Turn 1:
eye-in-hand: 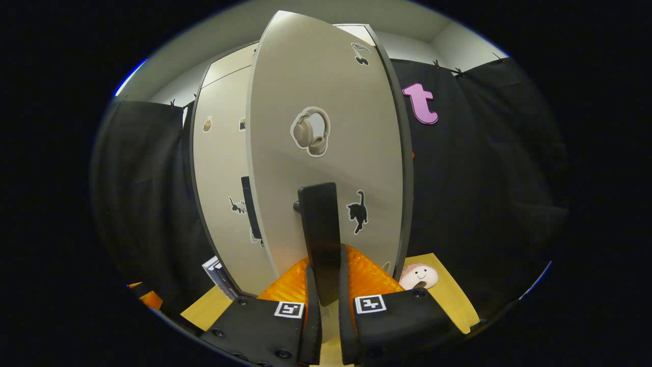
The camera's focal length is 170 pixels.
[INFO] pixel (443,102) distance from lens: 195 millimetres
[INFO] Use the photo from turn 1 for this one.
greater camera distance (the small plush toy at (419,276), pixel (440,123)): Pixel (440,123)
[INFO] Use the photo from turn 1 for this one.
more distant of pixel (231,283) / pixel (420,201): Pixel (420,201)
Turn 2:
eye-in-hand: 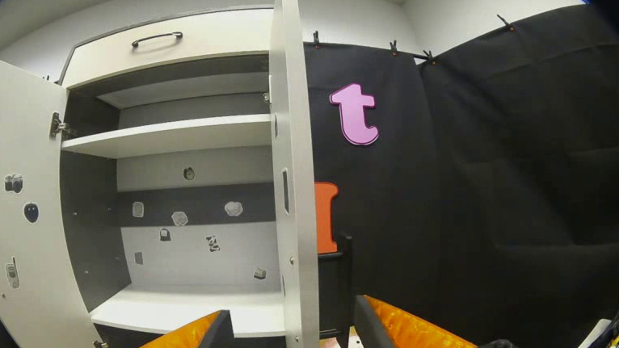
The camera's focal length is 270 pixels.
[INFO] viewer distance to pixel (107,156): 180 millimetres
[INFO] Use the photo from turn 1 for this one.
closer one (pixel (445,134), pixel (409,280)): Pixel (409,280)
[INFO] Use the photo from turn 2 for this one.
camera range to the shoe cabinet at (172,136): 152 millimetres
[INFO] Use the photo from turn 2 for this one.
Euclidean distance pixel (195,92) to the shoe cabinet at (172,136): 77 millimetres
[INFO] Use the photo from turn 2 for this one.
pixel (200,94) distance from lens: 213 millimetres
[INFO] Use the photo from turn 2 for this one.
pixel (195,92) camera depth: 205 millimetres
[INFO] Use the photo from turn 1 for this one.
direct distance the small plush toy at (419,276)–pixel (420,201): 134 millimetres
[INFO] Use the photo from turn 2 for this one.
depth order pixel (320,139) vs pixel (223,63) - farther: Pixel (320,139)
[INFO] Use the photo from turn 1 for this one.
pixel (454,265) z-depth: 230 millimetres
